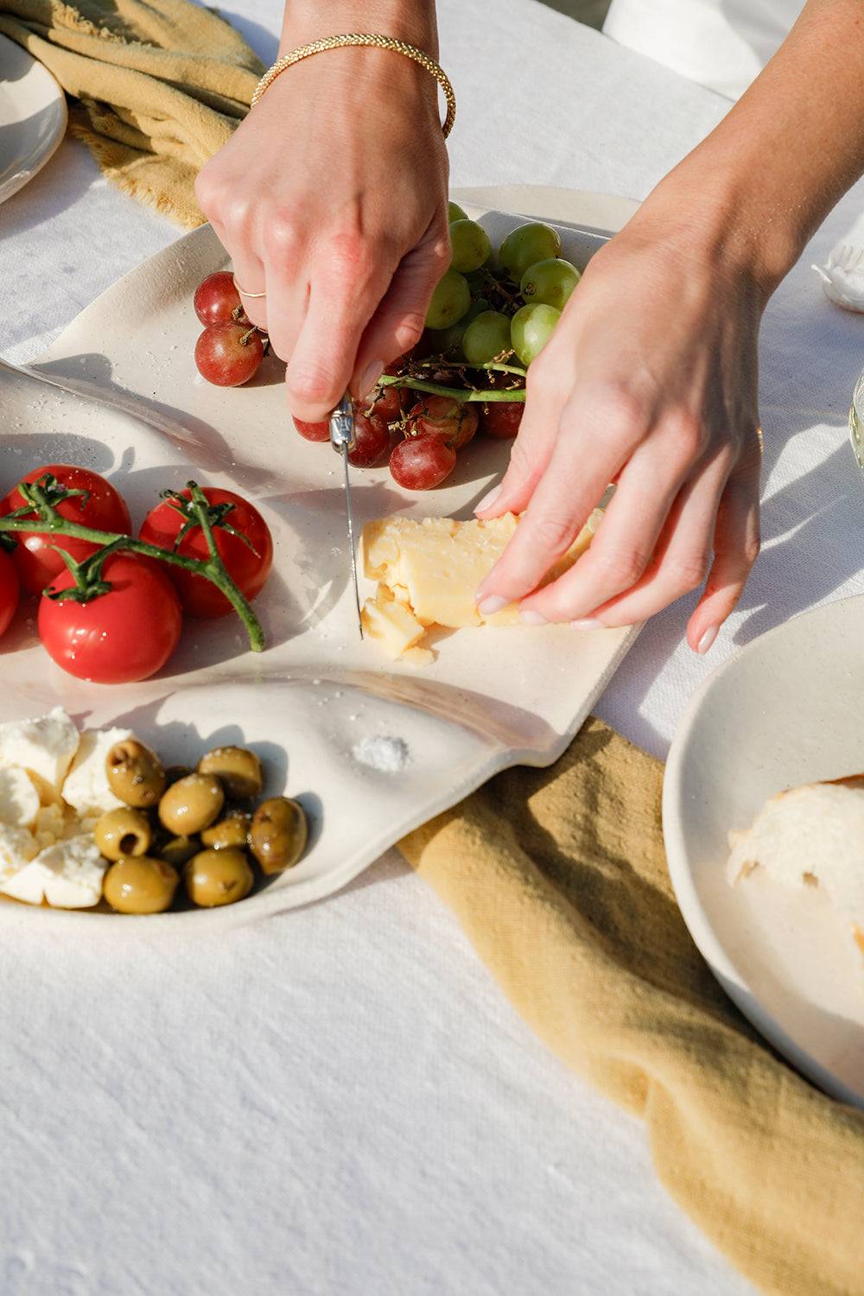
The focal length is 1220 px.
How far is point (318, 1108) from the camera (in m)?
0.365
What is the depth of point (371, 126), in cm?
46.5
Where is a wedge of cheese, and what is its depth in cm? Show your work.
Pixel: (438, 575)
Endpoints: (365, 601), (601, 516)
Size in pixels = sqrt((601 - 365)^2 + (601 - 516)^2) = 251 px
Real size: about 9.4 cm
Depth = focal length * real size / size in pixels = 1220 * 9.4 / 251 = 45.7 cm
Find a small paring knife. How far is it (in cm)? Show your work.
Pixel: (344, 448)
Endpoints: (346, 391), (362, 638)
Size in pixels = sqrt((362 - 346)^2 + (638 - 391)^2) = 248 px
Real size: about 9.6 cm
Depth = focal length * real size / size in pixels = 1220 * 9.6 / 248 = 47.2 cm
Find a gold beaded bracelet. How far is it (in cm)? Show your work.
Pixel: (363, 41)
Endpoints: (282, 56), (446, 77)
Size in pixels = sqrt((446 - 282)^2 + (77 - 56)^2) = 165 px
Real size: about 6.5 cm
Depth = focal length * real size / size in pixels = 1220 * 6.5 / 165 = 48.1 cm
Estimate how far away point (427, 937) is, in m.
0.401
